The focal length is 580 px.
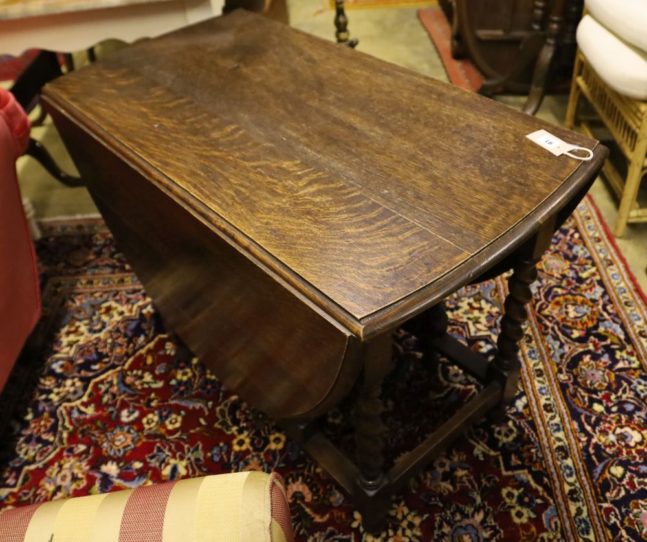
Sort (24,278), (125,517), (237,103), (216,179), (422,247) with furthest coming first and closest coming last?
1. (24,278)
2. (237,103)
3. (216,179)
4. (422,247)
5. (125,517)

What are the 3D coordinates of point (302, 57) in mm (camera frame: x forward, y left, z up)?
(1340, 48, 489)

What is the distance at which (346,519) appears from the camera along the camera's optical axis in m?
1.19

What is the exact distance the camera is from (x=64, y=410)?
1.46 m

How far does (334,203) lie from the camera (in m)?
0.93

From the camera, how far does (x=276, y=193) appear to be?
96 centimetres

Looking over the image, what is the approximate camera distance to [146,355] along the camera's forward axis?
1576mm

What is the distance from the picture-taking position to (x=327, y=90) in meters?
1.21

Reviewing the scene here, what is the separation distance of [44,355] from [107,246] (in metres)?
0.46

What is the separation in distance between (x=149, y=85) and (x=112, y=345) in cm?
73

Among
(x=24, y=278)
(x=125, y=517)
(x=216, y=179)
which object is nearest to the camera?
(x=125, y=517)

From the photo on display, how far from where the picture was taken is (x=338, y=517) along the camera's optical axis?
120 centimetres

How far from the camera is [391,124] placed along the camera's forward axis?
1085 millimetres

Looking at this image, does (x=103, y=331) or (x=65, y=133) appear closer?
(x=65, y=133)

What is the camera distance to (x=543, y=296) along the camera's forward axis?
161cm

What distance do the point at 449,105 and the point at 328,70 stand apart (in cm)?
31

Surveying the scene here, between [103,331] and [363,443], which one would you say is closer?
[363,443]

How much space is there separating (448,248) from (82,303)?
1.31 meters

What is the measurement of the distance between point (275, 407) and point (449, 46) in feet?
7.90

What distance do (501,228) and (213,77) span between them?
2.55 ft

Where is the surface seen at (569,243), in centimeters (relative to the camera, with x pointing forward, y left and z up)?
(175, -74, 8)

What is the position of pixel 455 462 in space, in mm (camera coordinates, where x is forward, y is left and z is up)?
(1265, -287, -416)

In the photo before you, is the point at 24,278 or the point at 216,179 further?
the point at 24,278
